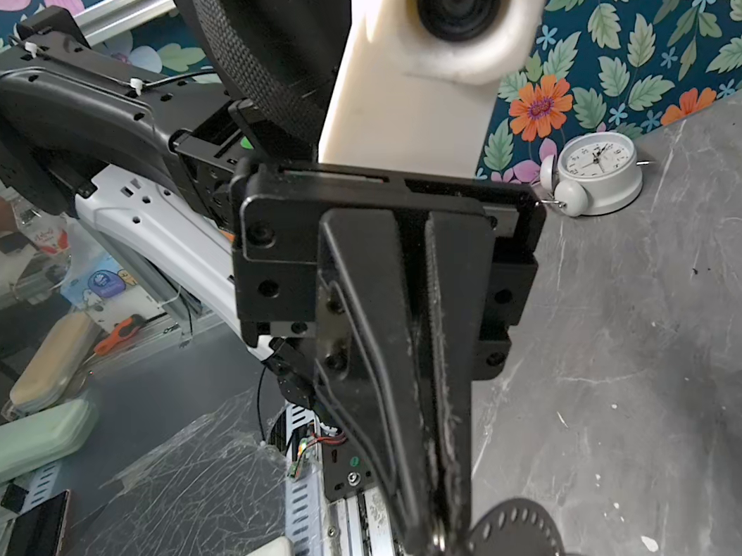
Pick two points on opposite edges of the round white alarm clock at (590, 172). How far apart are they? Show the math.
Real span ≈ 11.8 cm
Opposite edges: (582, 136), (601, 214)
Apparent span = √((601 − 582)² + (214 − 136)²) = 80 px
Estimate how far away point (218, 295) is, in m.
0.410
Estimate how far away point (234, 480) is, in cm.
53.6
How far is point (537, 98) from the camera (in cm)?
73.5
